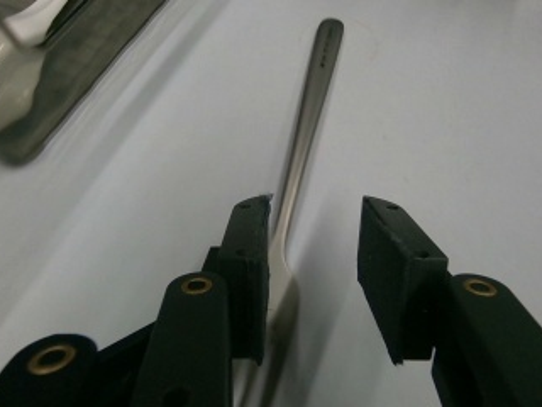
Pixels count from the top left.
For the point at x=424, y=200 and the point at x=395, y=356, whose distance to the camera is larger? Answer: point at x=424, y=200
I'd like the distance from the camera to the point at x=271, y=236. (Unit: millimeters) Answer: 139
Checking: how far is the point at x=427, y=351 from my camera right now? (Unit: millimeters) Answer: 77
